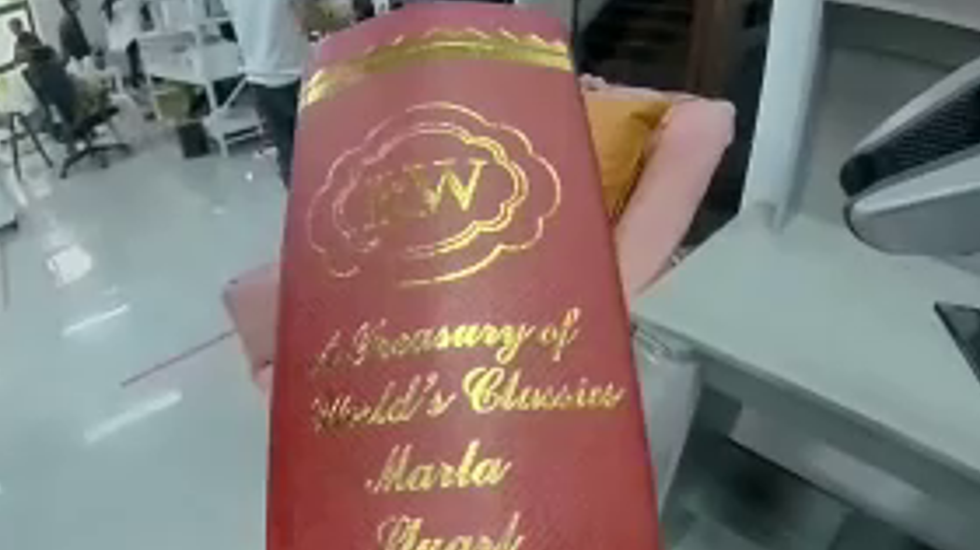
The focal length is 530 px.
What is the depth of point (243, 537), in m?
1.146
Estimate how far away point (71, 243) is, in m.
2.704
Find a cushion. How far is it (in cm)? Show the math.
Location: (628, 120)
Endpoints: (617, 215), (626, 96)
Size in the image = sqrt((626 - 617)**2 + (215 - 96)**2) = 119 px
True size ~ 18.4 cm
Depth = focal length * true size / size in the image = 530 * 18.4 / 119 = 81.9 cm
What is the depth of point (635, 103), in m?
0.764
